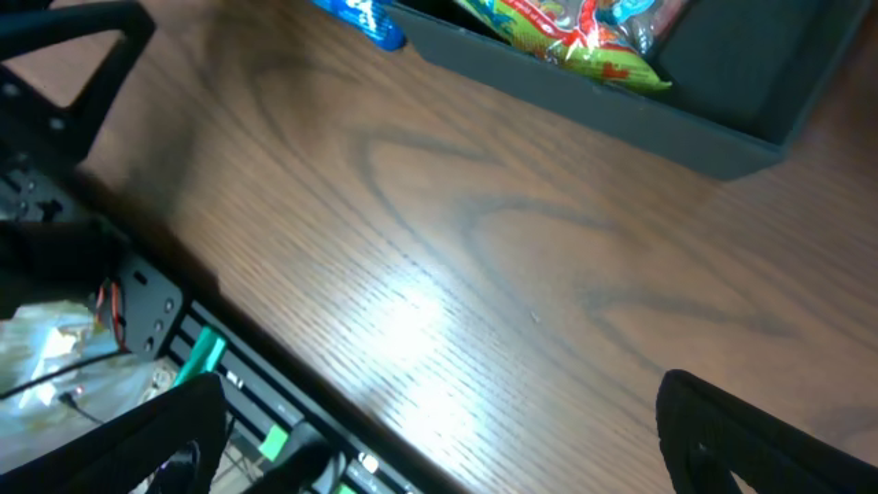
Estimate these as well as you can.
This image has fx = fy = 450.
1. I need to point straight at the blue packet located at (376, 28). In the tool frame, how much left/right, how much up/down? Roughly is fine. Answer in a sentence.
To line the gripper up with the blue packet located at (376, 28) in its own frame, it should move 4cm left and 8cm up.
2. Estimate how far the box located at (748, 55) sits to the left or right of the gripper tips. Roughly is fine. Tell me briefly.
18cm right to line up with the box located at (748, 55).
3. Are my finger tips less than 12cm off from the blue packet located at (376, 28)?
No
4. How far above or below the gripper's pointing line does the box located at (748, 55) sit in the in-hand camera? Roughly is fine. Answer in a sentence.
Jog 7cm up.
